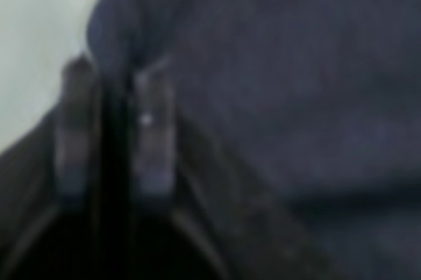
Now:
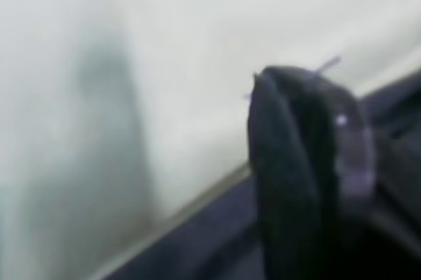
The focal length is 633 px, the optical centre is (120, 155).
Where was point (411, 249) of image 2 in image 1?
on the gripper
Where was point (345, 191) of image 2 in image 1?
on the gripper
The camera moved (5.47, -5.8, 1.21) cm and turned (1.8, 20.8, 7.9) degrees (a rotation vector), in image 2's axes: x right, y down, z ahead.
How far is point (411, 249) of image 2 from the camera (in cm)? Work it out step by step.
Match in image 1: it moves with the camera, so can't triangulate
Depth ≈ 6.9 cm
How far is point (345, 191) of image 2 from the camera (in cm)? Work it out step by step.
Match in image 1: it moves with the camera, so can't triangulate
Depth ≈ 7.5 cm
